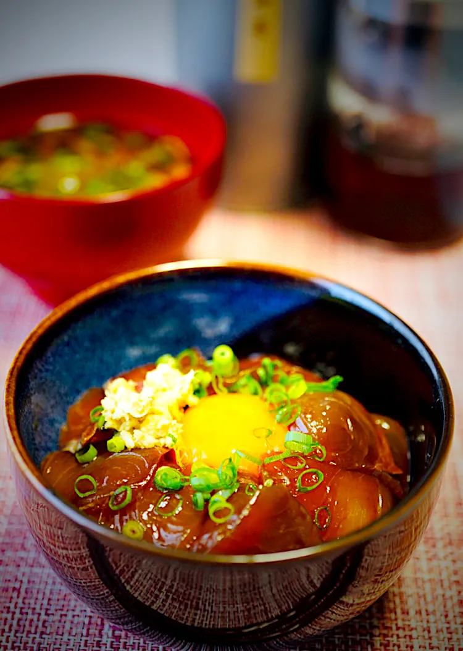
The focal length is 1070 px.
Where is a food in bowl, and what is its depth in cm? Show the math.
Position in the image: (229, 456)
Endpoints: (47, 456), (405, 464)
Size in the image = √((405 - 47)² + (464 - 456)²) = 358 px
Actual size ≈ 11.4 cm
Depth = focal length × actual size / size in the image = 1070 × 11.4 / 358 = 34.1 cm
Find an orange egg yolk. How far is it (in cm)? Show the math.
Position in the image: (230, 430)
Endpoints: (182, 433), (284, 427)
Size in the image = √((284 - 182)² + (433 - 427)²) = 102 px
Actual size ≈ 3.3 cm
Depth = focal length × actual size / size in the image = 1070 × 3.3 / 102 = 34.6 cm
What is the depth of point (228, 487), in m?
0.316
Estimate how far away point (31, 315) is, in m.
0.492
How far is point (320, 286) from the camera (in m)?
0.383
